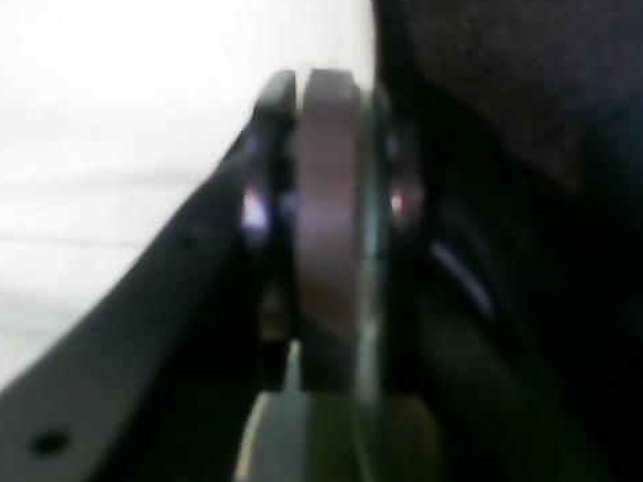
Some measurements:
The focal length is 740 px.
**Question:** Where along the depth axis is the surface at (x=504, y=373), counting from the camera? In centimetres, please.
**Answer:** Roughly 7.2cm.

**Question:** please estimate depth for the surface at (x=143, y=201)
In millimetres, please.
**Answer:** Roughly 126mm.

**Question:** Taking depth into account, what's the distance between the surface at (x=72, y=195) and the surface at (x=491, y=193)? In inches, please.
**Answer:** Roughly 3.1in.

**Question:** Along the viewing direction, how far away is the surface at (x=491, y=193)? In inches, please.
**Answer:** Roughly 3.4in.

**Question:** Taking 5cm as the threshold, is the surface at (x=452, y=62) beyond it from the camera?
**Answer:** Yep.

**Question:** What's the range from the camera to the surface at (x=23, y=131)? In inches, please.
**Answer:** Roughly 5.2in.

